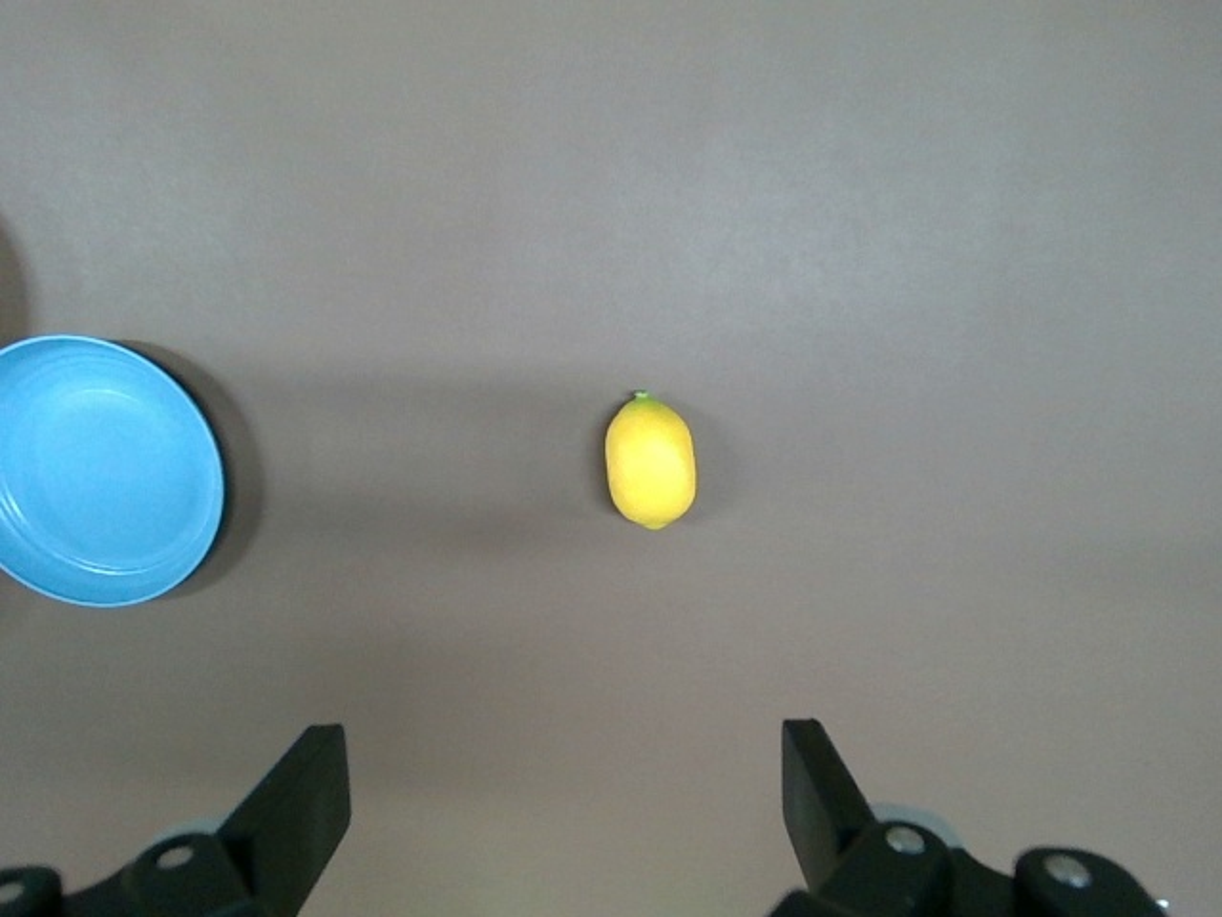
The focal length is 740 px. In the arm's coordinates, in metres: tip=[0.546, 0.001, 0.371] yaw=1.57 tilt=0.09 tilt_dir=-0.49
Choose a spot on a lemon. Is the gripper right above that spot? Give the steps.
Lemon: at (652, 457)
Going straight down, the gripper lands at: (614, 457)
Error right in the picture ≈ 0.024 m
Error up in the picture ≈ 0.002 m
Picture right, in the arm's axes = (cos(yaw), sin(yaw)) = (cos(1.57), sin(1.57)) = (0.001, 1.000)
Picture up, in the arm's axes = (-sin(yaw), cos(yaw)) = (-1.000, 0.001)
Move = error right · picture right + error up · picture up = 0.024 · (0.001, 1.000) + 0.002 · (-1.000, 0.001) = (-0.002, 0.024) m
Goal = tip + move = (0.546, 0.001) + (-0.002, 0.024) = (0.544, 0.025) m
Distance to move = √((-0.002)² + 0.024²) = 0.024 m
Lined up (within 0.02 m)? 0.024 ≥ 0.02, so no
